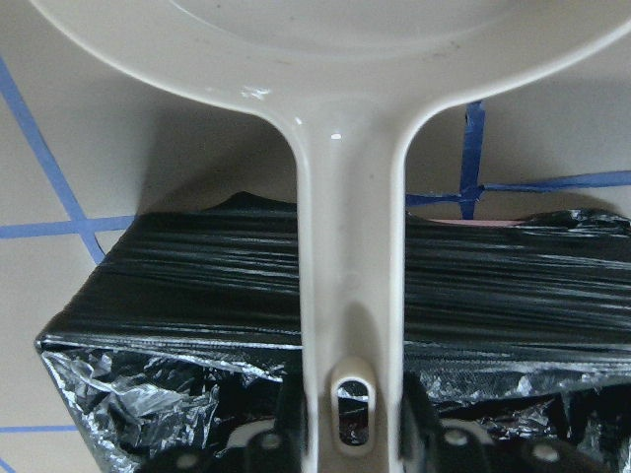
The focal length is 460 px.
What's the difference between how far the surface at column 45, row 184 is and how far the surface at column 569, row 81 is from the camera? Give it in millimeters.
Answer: 44 mm.
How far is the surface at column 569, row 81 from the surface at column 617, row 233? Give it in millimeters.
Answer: 92 mm.
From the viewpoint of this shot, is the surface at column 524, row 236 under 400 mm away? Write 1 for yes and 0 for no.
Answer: 1
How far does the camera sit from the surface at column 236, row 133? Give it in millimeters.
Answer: 245 mm.
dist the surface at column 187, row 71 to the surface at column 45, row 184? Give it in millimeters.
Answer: 181 mm.
